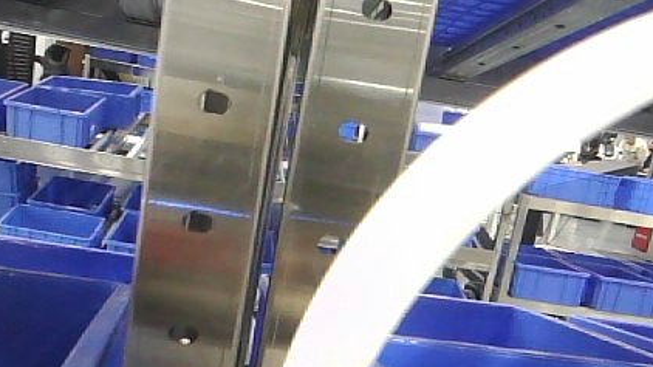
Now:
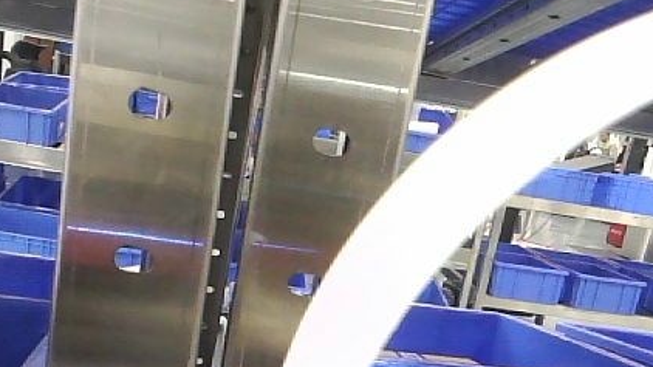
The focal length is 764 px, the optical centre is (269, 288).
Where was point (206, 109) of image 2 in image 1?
[256, 106]
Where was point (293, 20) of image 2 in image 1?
[324, 35]
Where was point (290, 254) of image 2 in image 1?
[320, 222]
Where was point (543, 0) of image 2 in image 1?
[549, 12]
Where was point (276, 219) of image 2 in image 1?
[308, 194]
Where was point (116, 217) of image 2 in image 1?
[185, 190]
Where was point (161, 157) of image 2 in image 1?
[220, 143]
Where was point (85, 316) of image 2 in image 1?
[159, 269]
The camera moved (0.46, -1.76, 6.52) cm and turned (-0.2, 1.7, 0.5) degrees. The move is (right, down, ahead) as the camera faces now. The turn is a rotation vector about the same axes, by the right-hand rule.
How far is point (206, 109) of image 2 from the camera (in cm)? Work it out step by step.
Same point in image 1: (256, 106)
Lens distortion: small
With the camera's turn undone = (256, 106) rotated by (0.2, -1.7, -0.5) degrees = (232, 103)
Disparity in x = 232 - 206 = 26 px
Pixels from centre = 232 - 269 = -37 px
Depth = (focal length * move right - pixels from centre * move ahead) / disparity = (764 * 0.46 - (-37) * 6.52) / 26 = (351.44 - (-241.24)) / 26 = 592.68 / 26 = 22.8 cm
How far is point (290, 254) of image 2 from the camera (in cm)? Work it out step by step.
Same point in image 1: (320, 222)
Lens distortion: small
With the camera's turn undone = (320, 222) rotated by (0.2, -1.7, -0.5) degrees = (297, 219)
Disparity in y = 219 - 254 = -35 px
Pixels from centre = 219 - 288 = -69 px
Depth = (focal length * move down - pixels from centre * move ahead) / disparity = (764 * (-1.76) - (-69) * 6.52) / (-35) = (-1344.64 - (-449.88)) / (-35) = -894.76 / (-35) = 25.6 cm
